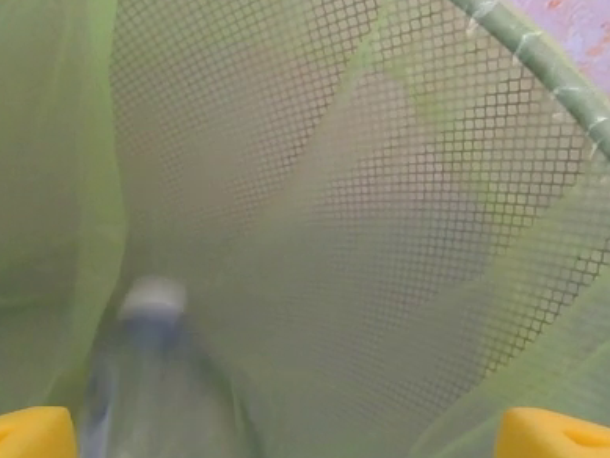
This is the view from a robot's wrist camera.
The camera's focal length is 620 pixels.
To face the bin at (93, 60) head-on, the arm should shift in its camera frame up.
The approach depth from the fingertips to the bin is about 0.114 meters.
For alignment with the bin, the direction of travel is left.
